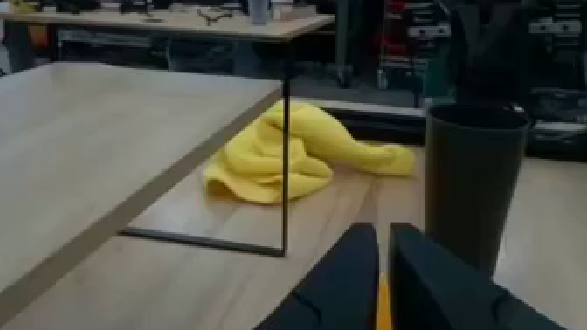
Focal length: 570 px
| the black cup at 477,133 left/right of gripper | Right. |
| the black cup at 477,133 range from camera | 395 mm. |
